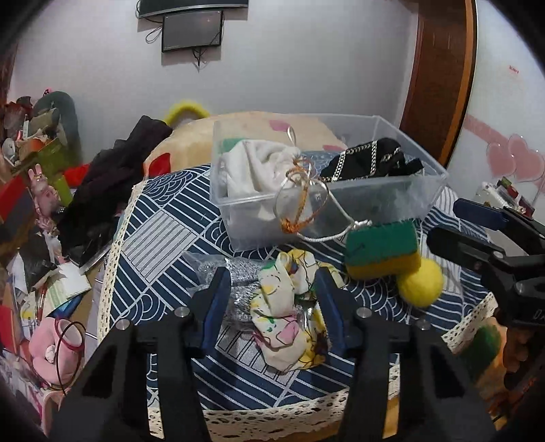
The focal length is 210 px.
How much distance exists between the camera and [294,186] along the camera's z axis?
0.495 ft

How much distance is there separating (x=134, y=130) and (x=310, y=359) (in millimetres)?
940

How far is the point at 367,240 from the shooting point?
161 millimetres

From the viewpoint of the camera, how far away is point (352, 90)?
154.9 cm

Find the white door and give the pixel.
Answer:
(504, 102)

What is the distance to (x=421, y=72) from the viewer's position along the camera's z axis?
130.4 centimetres

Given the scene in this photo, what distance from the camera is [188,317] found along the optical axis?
71mm

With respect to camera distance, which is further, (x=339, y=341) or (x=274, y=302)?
(x=274, y=302)

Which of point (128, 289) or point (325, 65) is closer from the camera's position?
point (128, 289)

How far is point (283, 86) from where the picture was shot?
137.6 cm

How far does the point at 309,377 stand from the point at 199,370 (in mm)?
79

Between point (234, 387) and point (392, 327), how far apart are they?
112 millimetres

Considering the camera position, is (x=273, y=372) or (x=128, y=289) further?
(x=128, y=289)

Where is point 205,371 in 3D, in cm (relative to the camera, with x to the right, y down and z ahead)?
(-4.8, 11.0, 11.5)

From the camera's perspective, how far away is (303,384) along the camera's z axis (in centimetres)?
11.0

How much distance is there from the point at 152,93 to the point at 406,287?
5.337 ft

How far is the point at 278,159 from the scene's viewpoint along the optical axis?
20.7 cm

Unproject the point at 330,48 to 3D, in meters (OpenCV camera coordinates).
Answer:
(0.470, -1.386, 1.229)
